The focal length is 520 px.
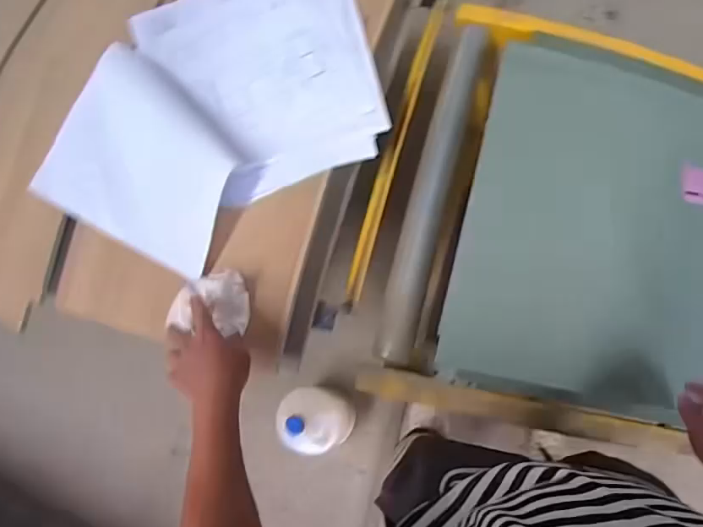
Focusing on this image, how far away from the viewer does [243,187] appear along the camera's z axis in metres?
0.729

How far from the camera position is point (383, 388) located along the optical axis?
72.0cm

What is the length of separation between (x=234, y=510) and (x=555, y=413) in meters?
0.461

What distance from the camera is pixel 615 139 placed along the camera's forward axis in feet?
2.198

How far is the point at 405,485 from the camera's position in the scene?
587mm

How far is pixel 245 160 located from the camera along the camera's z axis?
2.410 ft

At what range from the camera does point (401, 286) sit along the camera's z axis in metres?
0.760

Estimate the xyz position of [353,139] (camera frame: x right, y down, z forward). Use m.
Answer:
(-0.001, -0.176, 0.730)

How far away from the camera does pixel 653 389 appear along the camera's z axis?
1.977 feet

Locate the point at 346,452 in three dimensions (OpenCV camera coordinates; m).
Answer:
(-0.024, 0.486, 1.291)

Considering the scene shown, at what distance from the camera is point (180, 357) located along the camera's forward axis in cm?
57.6

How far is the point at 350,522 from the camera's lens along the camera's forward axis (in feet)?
4.252

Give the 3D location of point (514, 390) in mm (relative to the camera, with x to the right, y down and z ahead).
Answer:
(220, 173, 667)
